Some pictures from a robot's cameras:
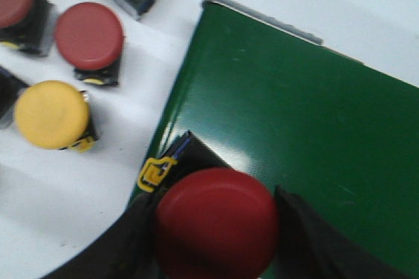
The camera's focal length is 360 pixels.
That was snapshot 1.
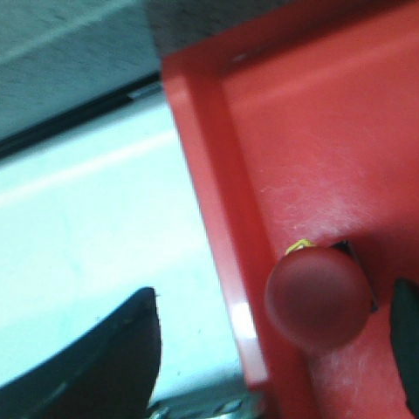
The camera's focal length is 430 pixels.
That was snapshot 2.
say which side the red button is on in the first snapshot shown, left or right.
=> left
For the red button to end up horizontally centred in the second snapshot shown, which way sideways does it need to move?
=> left
